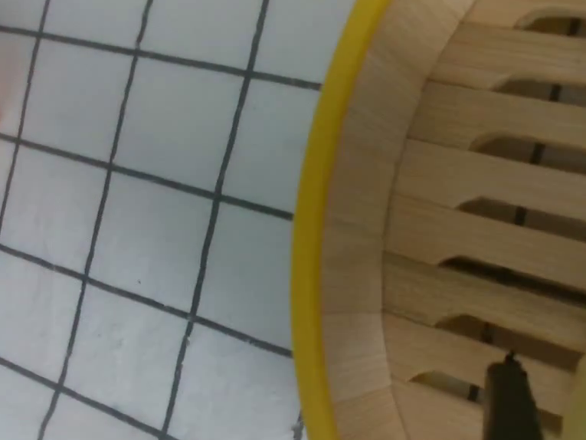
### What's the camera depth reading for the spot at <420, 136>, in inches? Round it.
6

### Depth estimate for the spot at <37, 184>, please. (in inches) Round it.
11

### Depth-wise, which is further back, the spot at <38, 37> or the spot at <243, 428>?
spot at <38, 37>

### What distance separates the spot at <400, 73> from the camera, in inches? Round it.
6

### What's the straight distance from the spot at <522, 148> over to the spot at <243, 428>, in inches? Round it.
5

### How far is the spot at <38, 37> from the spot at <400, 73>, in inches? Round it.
7

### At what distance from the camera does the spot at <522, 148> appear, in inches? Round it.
6

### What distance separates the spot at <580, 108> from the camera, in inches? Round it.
6

